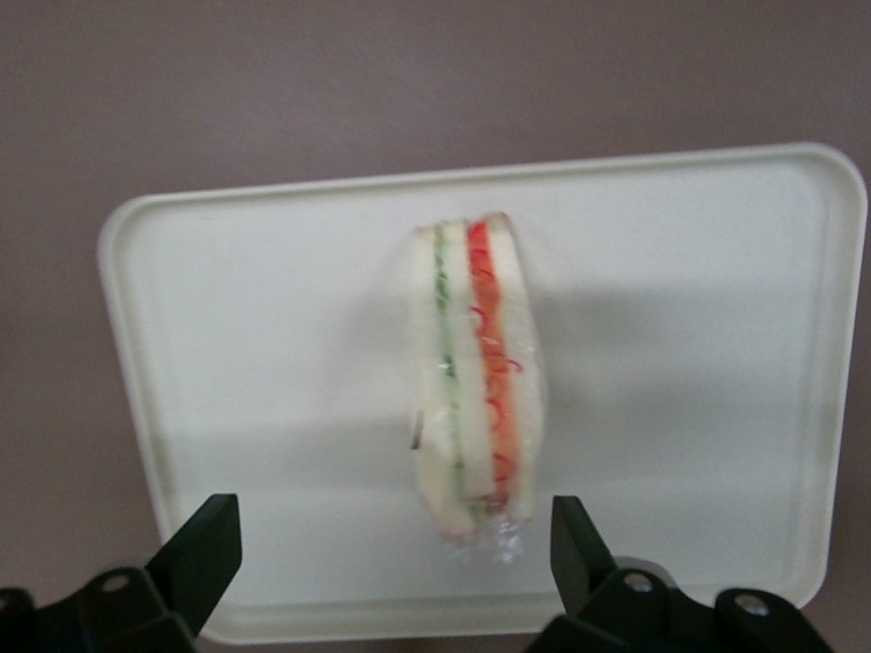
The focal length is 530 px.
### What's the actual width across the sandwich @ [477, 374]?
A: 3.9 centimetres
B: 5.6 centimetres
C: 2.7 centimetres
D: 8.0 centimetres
B

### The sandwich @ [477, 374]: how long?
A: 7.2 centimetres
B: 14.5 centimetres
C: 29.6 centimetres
B

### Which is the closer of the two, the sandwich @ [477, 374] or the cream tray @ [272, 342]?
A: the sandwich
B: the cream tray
A

